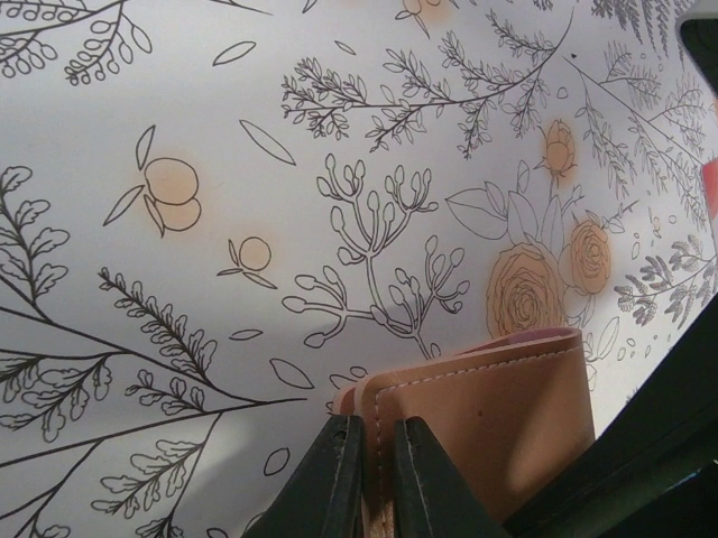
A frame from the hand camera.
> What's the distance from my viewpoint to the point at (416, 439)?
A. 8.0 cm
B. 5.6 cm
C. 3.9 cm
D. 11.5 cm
A. 8.0 cm
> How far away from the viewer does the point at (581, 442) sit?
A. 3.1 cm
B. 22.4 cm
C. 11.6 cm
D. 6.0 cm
C. 11.6 cm
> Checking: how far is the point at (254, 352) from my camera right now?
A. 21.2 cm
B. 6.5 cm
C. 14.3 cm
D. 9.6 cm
D. 9.6 cm
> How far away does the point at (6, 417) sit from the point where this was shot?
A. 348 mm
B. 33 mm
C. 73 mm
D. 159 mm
C. 73 mm
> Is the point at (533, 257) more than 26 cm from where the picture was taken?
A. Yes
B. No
B. No
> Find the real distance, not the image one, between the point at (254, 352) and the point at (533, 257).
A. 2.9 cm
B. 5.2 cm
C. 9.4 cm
C. 9.4 cm
